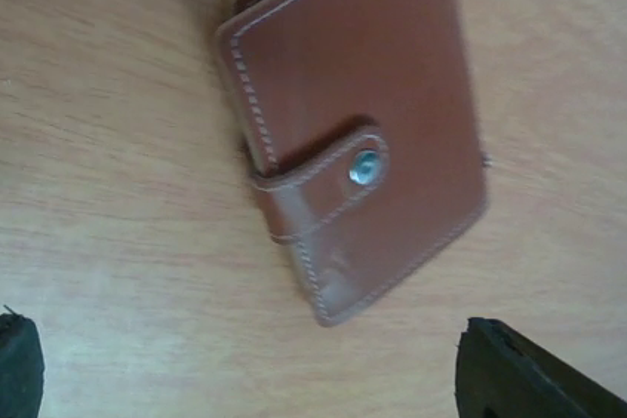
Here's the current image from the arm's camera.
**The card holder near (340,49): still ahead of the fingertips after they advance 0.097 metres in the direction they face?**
no

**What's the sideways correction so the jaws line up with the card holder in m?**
0.022 metres to the right

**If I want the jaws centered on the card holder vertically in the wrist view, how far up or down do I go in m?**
0.030 metres up

